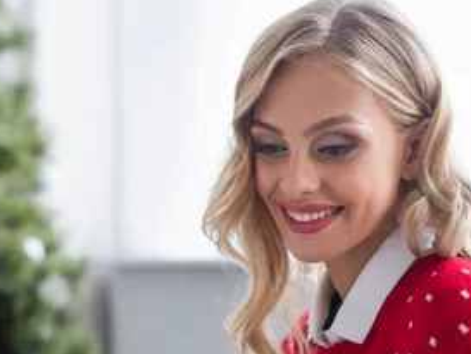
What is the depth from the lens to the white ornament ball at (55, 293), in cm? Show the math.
Opposite edges: (55, 273), (55, 308)
True size across the line of sight ≈ 7.7 cm
Size in the image = 308 − 273 = 35 px
Focal length ≈ 1130 px
Depth = focal length × true size / size in the image = 1130 × 7.7 / 35 = 248.6 cm
